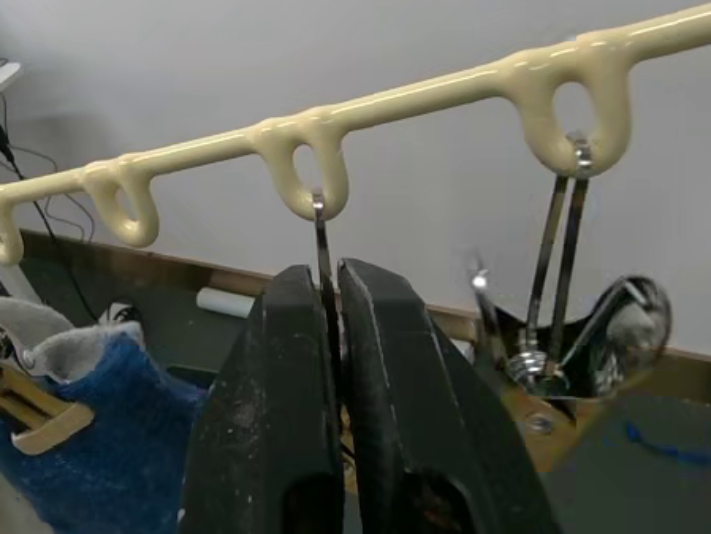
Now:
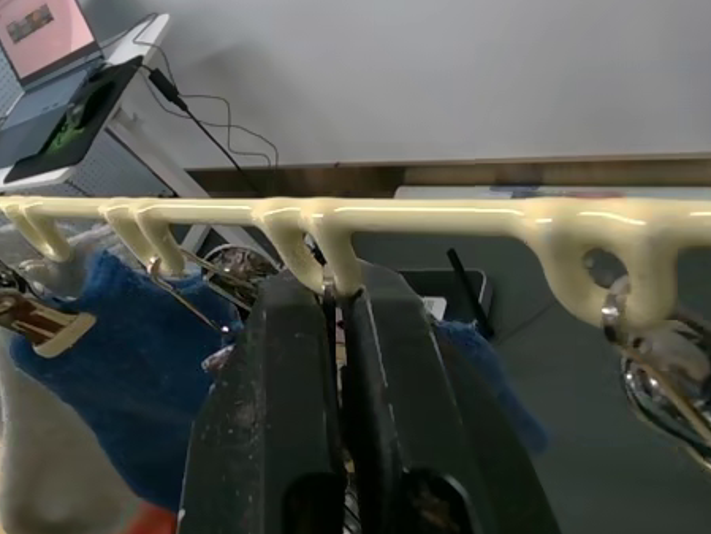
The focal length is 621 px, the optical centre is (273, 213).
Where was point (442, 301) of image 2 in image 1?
hidden
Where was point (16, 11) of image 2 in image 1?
out of view
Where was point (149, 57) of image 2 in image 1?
out of view
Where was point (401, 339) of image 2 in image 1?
on the gripper
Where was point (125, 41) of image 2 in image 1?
out of view
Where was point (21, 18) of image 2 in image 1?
out of view
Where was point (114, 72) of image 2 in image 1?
out of view
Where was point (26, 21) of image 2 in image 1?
out of view
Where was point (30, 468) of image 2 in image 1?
moved
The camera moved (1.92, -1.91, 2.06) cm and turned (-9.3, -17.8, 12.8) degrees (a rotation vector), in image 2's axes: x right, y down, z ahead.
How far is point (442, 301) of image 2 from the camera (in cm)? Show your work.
In image 1: hidden, so can't triangulate
Depth: about 106.6 cm
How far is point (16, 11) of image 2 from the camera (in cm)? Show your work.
In image 1: out of view, so can't triangulate
Depth: about 129.1 cm
